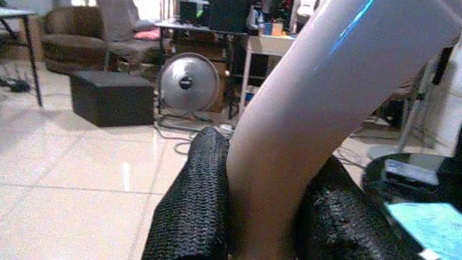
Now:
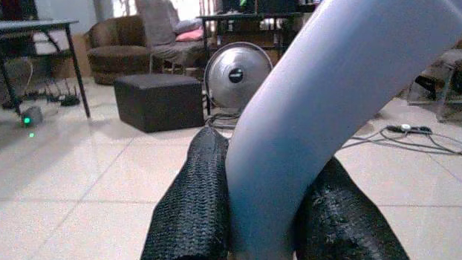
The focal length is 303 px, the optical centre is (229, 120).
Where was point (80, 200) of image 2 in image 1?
[33, 186]
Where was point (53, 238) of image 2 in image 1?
[8, 217]
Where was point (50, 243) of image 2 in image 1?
[5, 221]
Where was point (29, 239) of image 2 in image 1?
out of view
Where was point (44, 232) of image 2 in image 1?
out of view
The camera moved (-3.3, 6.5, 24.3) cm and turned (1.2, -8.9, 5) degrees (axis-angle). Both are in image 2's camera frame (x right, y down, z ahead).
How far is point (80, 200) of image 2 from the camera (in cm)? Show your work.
Match in image 1: (33, 186)
Lens distortion: small
Corrected for the turn = (33, 186) rotated by (-1.2, 8.9, -5) degrees = (99, 201)
Shift in x = 99 − 80 = 19 px
Pixels from centre = 99 − 229 = -130 px
Depth = (focal length × move right − pixels from centre × move ahead) ÷ shift = (303 × (-3.3) − (-130) × 24.3) ÷ 19 = (-999.9 − (-3159)) ÷ 19 = 2159.1 ÷ 19 = 113.6 cm
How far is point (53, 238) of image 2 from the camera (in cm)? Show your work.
Match in image 1: (8, 217)
Lens distortion: small
Corrected for the turn = (8, 217) rotated by (-1.2, 8.9, -5) degrees = (80, 230)
Shift in x = 80 − 53 = 27 px
Pixels from centre = 80 − 229 = -149 px
Depth = (focal length × move right − pixels from centre × move ahead) ÷ shift = (303 × (-3.3) − (-149) × 24.3) ÷ 27 = (-999.9 − (-3620.7)) ÷ 27 = 2620.8 ÷ 27 = 97.1 cm
